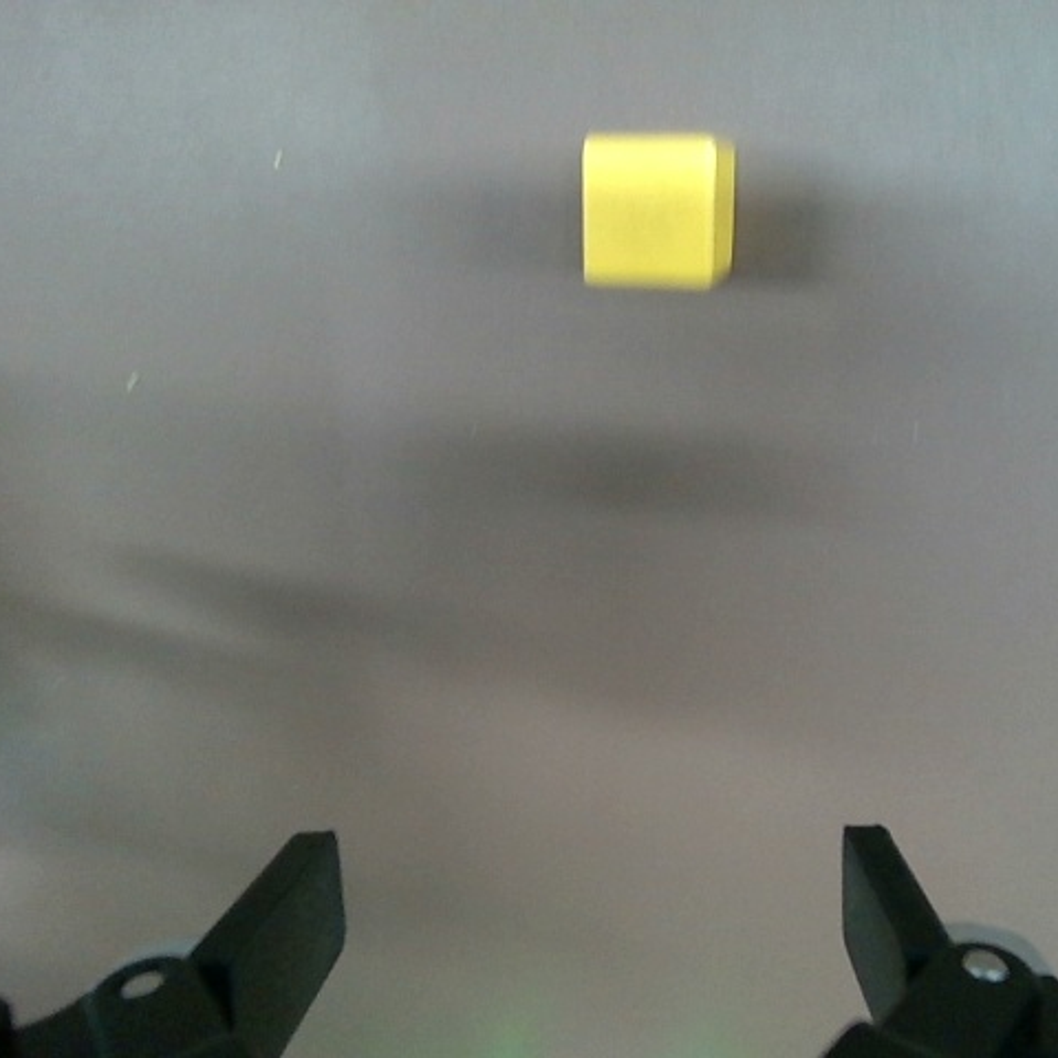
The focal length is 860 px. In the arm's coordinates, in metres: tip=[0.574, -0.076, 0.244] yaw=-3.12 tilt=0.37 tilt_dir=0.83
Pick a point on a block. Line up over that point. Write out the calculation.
Block: at (653, 210)
Spot straight below the gripper: (762, 465)
Gap right in the image: about -0.040 m
Gap up in the image: about 0.110 m
Image right, in the arm's axes = (cos(yaw), sin(yaw)) = (cos(-3.12), sin(-3.12)) = (-1.000, -0.022)
Image up, in the arm's axes = (-sin(yaw), cos(yaw)) = (0.022, -1.000)
Move = gap right * image right + gap up * image up = -0.040 * (-1.000, -0.022) + 0.110 * (0.022, -1.000) = (0.042, -0.109) m
Goal = tip + move = (0.574, -0.076) + (0.042, -0.109) = (0.616, -0.185) m
Length of the move = sqrt(0.042^2 + (-0.109)^2) = 0.117 m
Lined up before the move (within 0.02 m)? 0.117 >= 0.02, so no
